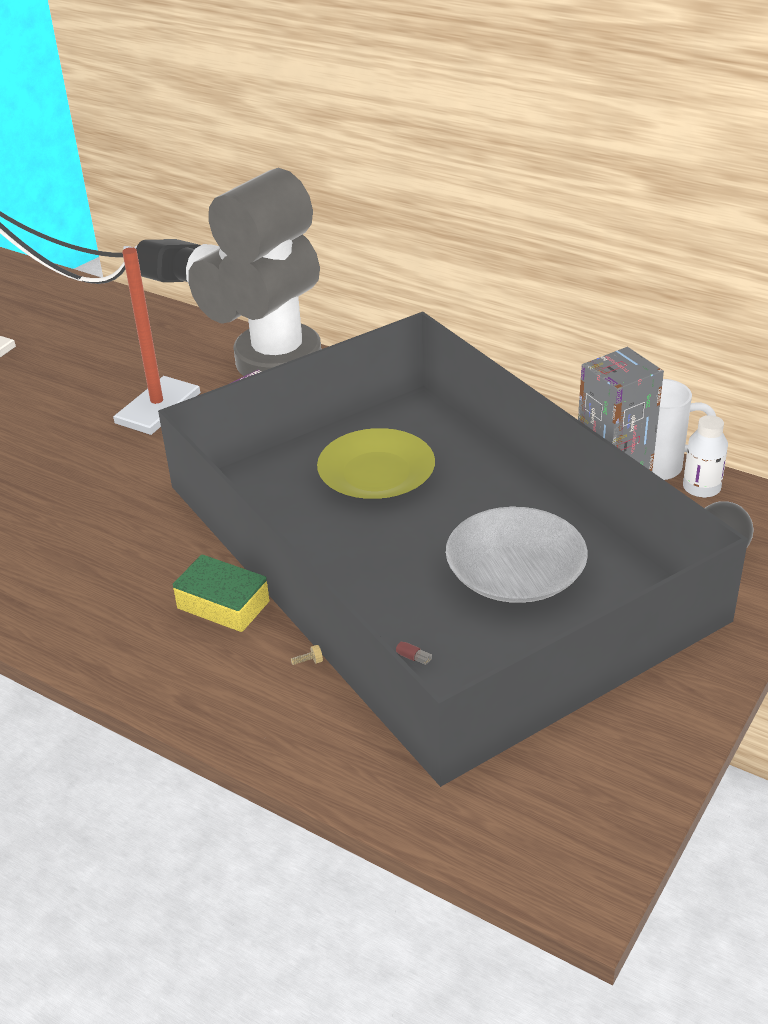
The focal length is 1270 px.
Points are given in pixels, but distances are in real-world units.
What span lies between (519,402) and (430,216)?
1.835 ft

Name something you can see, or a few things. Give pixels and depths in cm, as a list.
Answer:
- plug (413, 653): 137.4 cm
- plate (376, 463): 165.8 cm

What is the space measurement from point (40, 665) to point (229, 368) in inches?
24.38

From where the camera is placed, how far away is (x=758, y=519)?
1549mm

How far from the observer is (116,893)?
221.0 centimetres

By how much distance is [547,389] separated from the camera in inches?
83.11

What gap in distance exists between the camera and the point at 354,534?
155.3 cm

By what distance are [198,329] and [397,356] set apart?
378mm

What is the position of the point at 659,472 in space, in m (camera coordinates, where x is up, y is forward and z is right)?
(0.050, 1.610, 0.349)

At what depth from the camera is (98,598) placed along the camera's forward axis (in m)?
1.486

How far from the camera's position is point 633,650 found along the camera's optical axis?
132.4 centimetres

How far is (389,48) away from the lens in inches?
75.19

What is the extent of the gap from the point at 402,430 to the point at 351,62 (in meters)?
0.636

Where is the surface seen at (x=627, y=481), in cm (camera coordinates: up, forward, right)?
(3.5, 147.4, 28.3)

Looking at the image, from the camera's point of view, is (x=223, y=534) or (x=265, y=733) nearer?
(x=265, y=733)

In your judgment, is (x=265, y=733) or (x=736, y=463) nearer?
(x=265, y=733)

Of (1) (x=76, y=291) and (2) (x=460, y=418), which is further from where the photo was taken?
(1) (x=76, y=291)

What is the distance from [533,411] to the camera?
1588 mm
